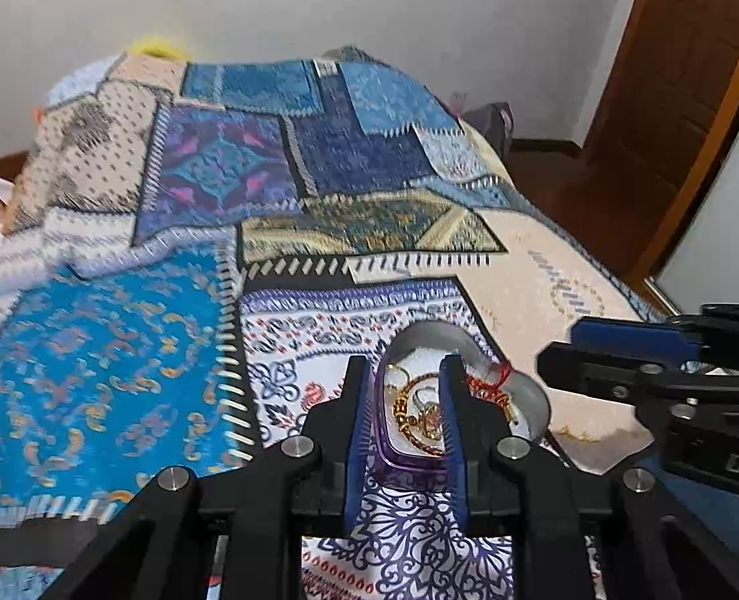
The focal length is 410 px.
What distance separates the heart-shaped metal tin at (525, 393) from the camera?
The heart-shaped metal tin at (525, 393) sits about 0.219 m away.
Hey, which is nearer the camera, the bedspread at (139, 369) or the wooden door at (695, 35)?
The bedspread is closest.
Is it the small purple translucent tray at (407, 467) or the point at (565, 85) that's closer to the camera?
The small purple translucent tray at (407, 467) sits closer.
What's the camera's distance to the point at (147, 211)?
Looks like 0.416 m.
